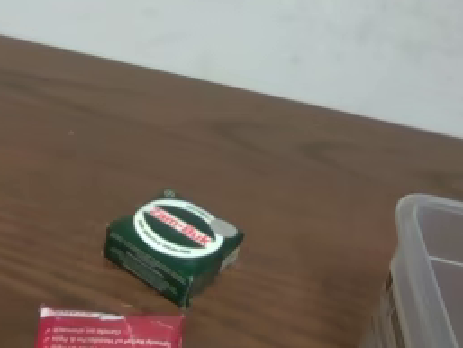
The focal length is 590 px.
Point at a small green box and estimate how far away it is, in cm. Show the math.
Position in the image: (170, 244)
Edges: (129, 215), (216, 272)
Size in the image = √((216 − 129)² + (272 − 215)²) = 104 px
Real size ≈ 6.2 cm
Distance from the camera = focal length × real size / size in the image = 590 × 6.2 / 104 = 35.2 cm
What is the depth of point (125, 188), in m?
0.434
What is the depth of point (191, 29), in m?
0.599
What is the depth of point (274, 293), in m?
0.364
